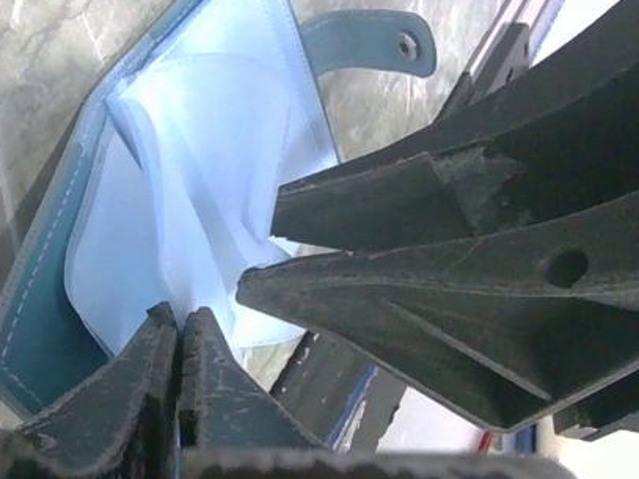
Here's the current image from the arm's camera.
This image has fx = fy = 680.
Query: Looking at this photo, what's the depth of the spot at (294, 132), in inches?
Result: approx. 9.0 in
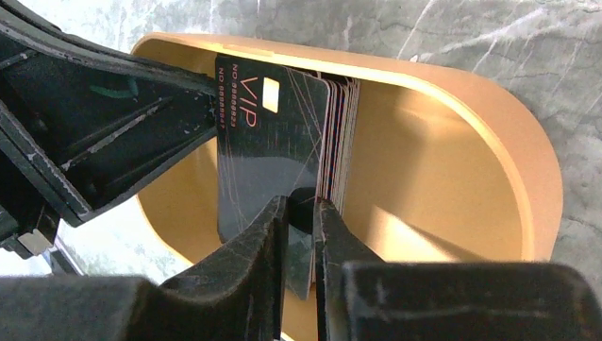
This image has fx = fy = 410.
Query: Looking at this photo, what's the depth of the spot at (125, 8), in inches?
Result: approx. 10.8 in
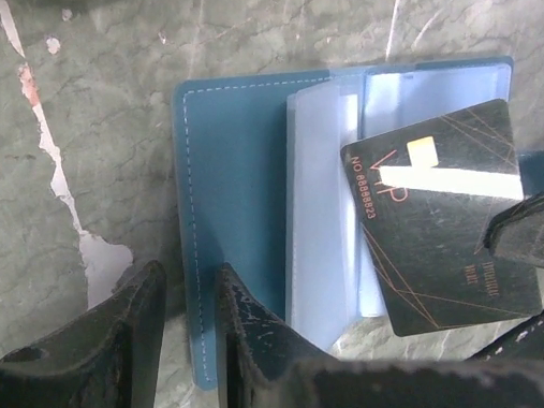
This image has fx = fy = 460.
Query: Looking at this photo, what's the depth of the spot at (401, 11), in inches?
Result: approx. 7.0 in
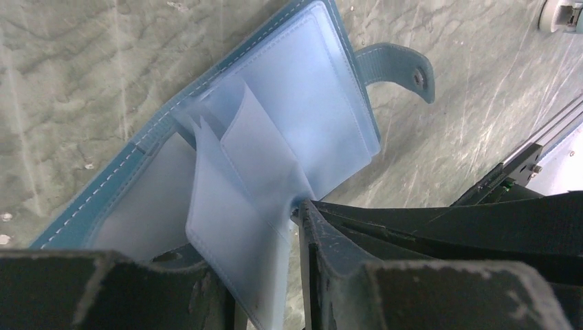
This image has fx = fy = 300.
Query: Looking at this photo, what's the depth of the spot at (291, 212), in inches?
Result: approx. 5.4 in
